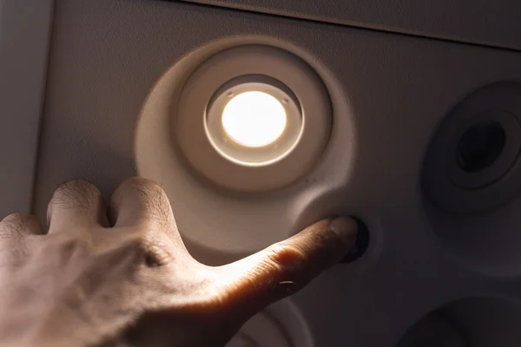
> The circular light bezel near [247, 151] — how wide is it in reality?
1.7 inches
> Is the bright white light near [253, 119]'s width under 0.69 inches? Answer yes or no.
no
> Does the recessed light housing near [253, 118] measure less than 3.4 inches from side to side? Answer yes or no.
yes
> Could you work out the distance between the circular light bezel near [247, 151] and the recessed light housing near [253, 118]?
0.6 inches
